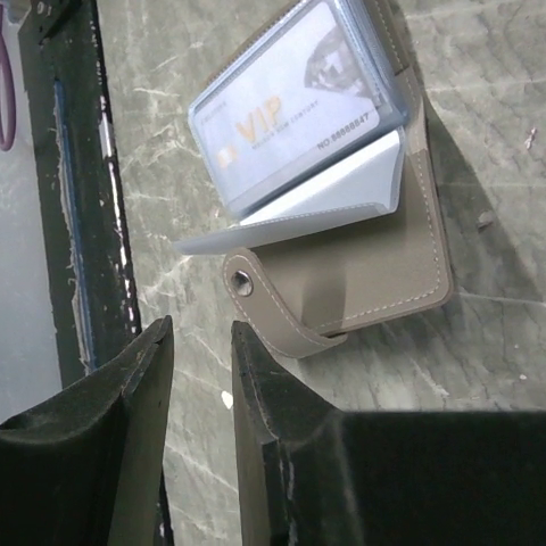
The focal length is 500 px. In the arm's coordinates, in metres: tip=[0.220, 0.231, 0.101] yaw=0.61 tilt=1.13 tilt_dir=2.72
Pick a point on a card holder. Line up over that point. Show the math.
Card holder: at (317, 284)
Spot straight below the gripper: (281, 324)
Gap right in the picture: about -0.001 m
Gap up in the picture: about 0.013 m
Picture right, in the arm's axes = (cos(yaw), sin(yaw)) = (cos(0.61), sin(0.61)) = (0.820, 0.573)
Picture up, in the arm's axes = (-sin(yaw), cos(yaw)) = (-0.573, 0.820)
Move = gap right * picture right + gap up * picture up = -0.001 * (0.820, 0.573) + 0.013 * (-0.573, 0.820) = (-0.008, 0.010) m
New position = tip + move = (0.220, 0.231) + (-0.008, 0.010) = (0.212, 0.241) m
Length of the move = sqrt((-0.008)^2 + 0.010^2) = 0.013 m
Lined up to begin with (within 0.02 m)? 0.013 < 0.02, so yes
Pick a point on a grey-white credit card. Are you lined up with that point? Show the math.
Grey-white credit card: at (300, 101)
Spot straight below the gripper: (281, 324)
Gap right in the picture: about -0.013 m (measured parallel to the ground, though from here the point appears right of the landing spot)
Gap up in the picture: about 0.090 m
Picture right, in the arm's axes = (cos(yaw), sin(yaw)) = (cos(0.61), sin(0.61)) = (0.820, 0.573)
Picture up, in the arm's axes = (-sin(yaw), cos(yaw)) = (-0.573, 0.820)
Move = gap right * picture right + gap up * picture up = -0.013 * (0.820, 0.573) + 0.090 * (-0.573, 0.820) = (-0.062, 0.066) m
New position = tip + move = (0.220, 0.231) + (-0.062, 0.066) = (0.158, 0.297) m
Length of the move = sqrt((-0.062)^2 + 0.066^2) = 0.091 m
Lined up (within 0.02 m)? 0.091 >= 0.02, so no
